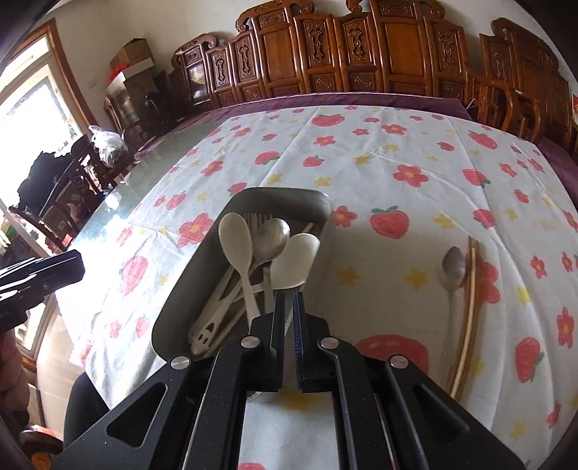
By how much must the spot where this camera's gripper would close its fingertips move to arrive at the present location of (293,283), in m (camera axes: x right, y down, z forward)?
(0.004, 0.000, 0.078)

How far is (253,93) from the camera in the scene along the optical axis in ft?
3.885

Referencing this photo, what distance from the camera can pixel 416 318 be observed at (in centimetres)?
17.2

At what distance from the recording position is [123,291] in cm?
28.6

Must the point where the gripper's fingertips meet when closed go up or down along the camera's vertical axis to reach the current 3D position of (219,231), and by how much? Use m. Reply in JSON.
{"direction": "up", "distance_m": 0.050}

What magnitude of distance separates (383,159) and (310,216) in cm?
18.2

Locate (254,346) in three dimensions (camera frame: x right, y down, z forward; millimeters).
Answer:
(-12, 38, 76)

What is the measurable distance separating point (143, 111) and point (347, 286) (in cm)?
197.7

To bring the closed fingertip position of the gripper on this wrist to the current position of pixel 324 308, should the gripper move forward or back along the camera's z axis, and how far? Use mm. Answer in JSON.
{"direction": "forward", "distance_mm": 74}

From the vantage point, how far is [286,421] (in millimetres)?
145

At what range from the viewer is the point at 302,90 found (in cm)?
106.2

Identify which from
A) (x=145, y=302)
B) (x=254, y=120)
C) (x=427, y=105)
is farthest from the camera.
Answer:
(x=427, y=105)

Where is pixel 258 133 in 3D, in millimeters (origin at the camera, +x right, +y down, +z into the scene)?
(-73, -277, 505)

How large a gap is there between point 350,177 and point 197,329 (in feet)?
0.930

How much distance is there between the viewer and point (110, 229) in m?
0.433

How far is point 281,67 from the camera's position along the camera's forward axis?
1.009 m

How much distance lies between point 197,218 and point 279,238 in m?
0.184

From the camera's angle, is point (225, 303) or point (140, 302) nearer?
point (225, 303)

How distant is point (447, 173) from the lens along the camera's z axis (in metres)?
0.273

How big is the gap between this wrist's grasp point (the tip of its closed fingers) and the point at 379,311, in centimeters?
10.5

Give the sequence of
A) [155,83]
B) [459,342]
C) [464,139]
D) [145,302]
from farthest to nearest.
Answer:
[155,83] → [464,139] → [145,302] → [459,342]

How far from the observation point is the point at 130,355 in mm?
211

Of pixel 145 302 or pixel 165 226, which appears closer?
pixel 145 302

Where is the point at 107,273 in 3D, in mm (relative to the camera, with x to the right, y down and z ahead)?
(-357, 57, 330)

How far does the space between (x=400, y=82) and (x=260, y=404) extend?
4.261ft

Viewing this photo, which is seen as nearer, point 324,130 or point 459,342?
point 459,342

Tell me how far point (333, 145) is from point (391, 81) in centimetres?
89.7
